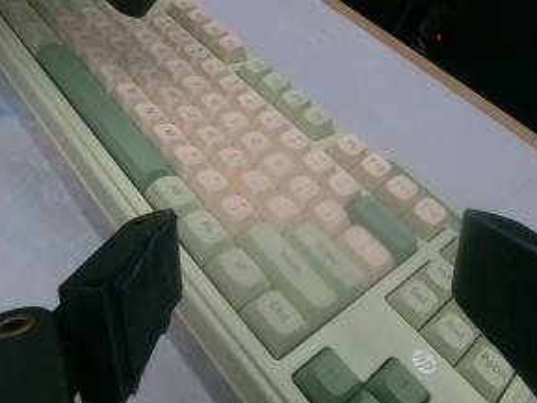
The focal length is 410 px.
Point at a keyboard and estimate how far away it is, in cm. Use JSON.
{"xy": [344, 346], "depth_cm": 15.5}
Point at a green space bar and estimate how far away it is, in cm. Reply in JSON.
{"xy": [130, 151], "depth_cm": 18.5}
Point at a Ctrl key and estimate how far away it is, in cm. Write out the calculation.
Position in the image: (274, 320)
Edges: (256, 298), (295, 346)
Span in the image = √((295 - 256)² + (346 - 298)²) = 62 px
Real span ≈ 2.2 cm
Distance = focal length · real span / span in the image = 410 · 2.2 / 62 = 14.5 cm
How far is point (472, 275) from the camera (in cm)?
9.4
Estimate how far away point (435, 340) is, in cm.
16.5
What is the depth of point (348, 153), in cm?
22.2
